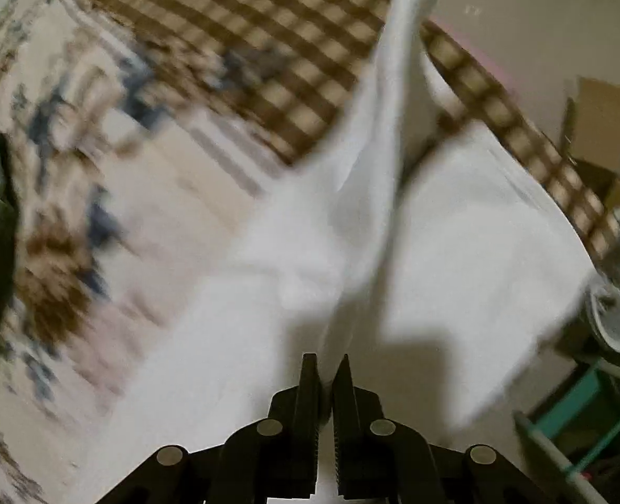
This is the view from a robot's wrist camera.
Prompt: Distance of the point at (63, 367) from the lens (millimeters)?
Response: 260

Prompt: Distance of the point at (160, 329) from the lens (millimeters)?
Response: 238

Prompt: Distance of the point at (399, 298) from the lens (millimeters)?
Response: 165

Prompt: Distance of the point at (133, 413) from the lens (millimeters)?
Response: 237

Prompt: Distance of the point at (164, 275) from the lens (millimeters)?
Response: 241

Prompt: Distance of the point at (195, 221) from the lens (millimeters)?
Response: 239

